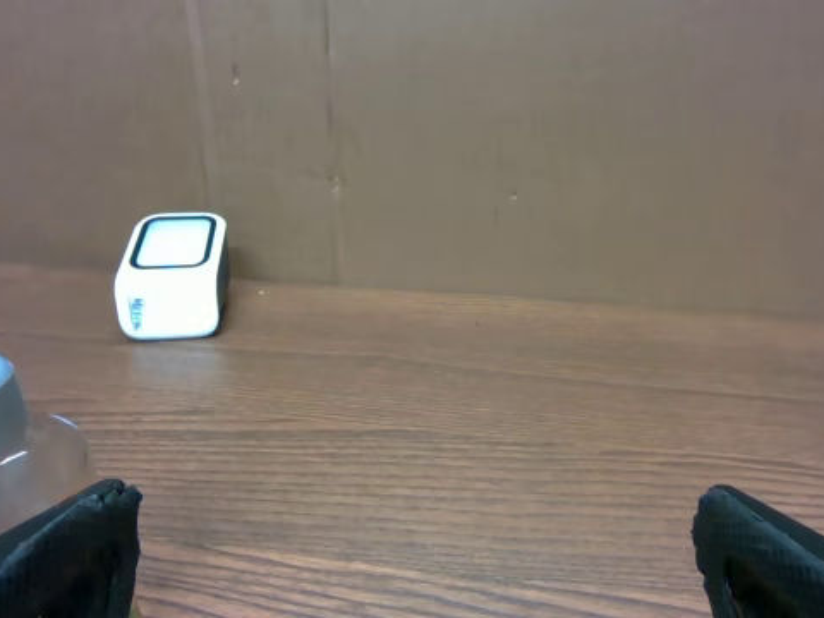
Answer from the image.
To be in line with the bottle, the fingertips should slide 0.139 m left.
Seen from the camera, the bottle lies at a depth of 0.178 m.
